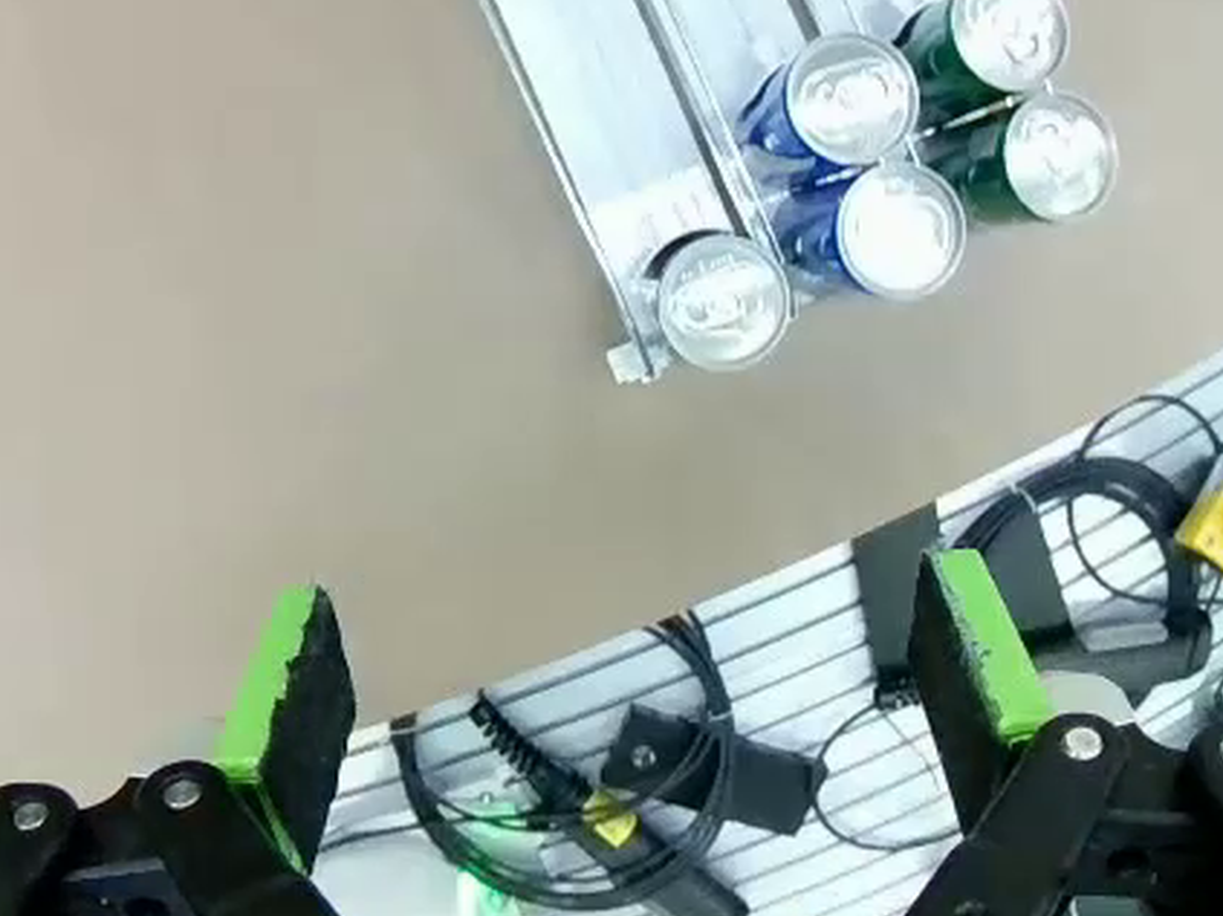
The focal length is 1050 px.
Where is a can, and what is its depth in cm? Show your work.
Location: (886, 235)
Edge pixels: (854, 179), (895, 299)
Size in pixels = √((895 - 854)² + (299 - 179)²) = 127 px
Physical size ≈ 4.8 cm
Depth = focal length × physical size / size in pixels = 1050 × 4.8 / 127 = 39.7 cm
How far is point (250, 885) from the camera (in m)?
0.083
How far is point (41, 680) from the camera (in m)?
0.547
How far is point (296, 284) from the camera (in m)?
0.530
